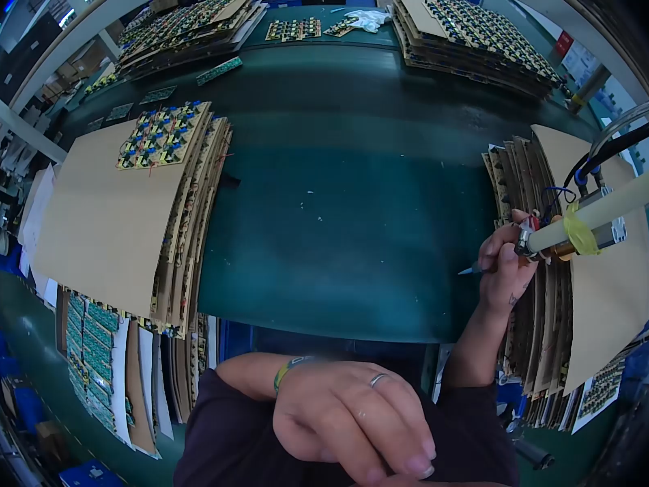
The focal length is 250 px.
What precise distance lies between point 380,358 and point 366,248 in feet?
0.78

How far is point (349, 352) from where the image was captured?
0.48 meters

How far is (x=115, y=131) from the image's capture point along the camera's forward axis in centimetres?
71.8

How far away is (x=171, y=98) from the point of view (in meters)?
0.54

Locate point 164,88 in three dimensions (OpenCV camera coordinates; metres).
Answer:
(-0.493, -0.487, 0.547)

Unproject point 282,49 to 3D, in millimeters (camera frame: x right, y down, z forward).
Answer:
(-114, -562, 556)

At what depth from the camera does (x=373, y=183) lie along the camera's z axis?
435 millimetres

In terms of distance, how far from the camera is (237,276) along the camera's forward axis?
41.7 centimetres

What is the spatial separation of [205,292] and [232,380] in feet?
0.60

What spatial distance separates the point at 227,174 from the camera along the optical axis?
0.46 metres

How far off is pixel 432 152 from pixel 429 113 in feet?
0.40

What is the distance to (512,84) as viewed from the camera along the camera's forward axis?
467 mm

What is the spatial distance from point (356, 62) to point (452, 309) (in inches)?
24.70

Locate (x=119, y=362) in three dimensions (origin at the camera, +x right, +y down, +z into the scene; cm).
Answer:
(-53.9, 32.1, 43.7)

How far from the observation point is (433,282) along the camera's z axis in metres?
0.39

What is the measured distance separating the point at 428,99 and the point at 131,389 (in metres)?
1.09

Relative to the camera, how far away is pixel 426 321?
1.239 ft

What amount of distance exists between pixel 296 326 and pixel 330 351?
13.4cm
